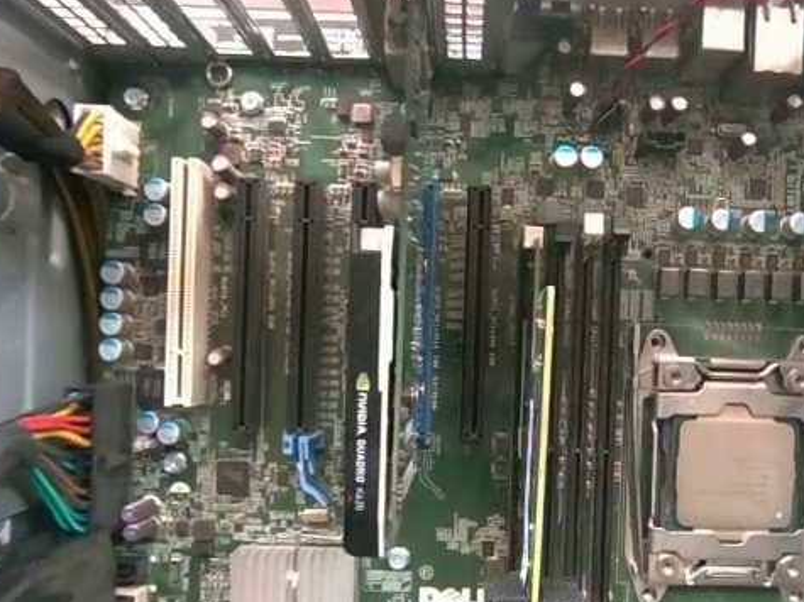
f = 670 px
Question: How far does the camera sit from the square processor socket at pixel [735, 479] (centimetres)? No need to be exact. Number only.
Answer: 24

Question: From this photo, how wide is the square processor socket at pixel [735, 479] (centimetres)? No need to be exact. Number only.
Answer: 4

